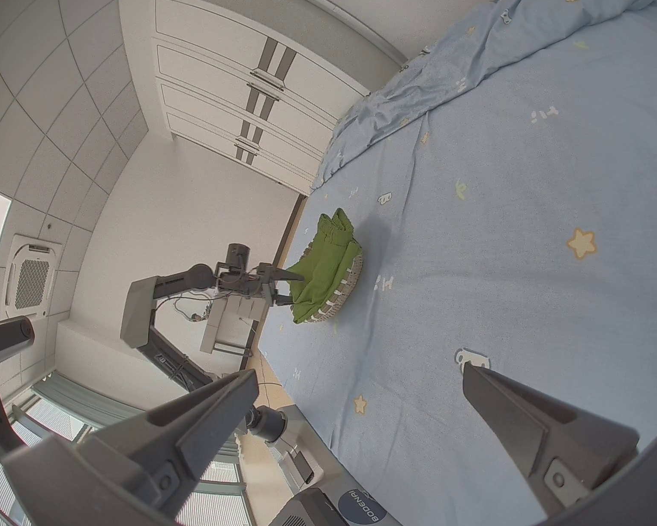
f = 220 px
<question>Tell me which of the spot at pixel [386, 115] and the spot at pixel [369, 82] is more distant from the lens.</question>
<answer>The spot at pixel [369, 82].</answer>
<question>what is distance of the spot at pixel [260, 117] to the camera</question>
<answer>1508 millimeters.</answer>
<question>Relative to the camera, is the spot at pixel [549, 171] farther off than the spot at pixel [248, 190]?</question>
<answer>No.</answer>
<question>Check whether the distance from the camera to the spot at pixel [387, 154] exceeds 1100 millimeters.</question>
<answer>No.</answer>
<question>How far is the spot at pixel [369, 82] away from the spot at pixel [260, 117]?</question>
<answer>887 millimeters.</answer>
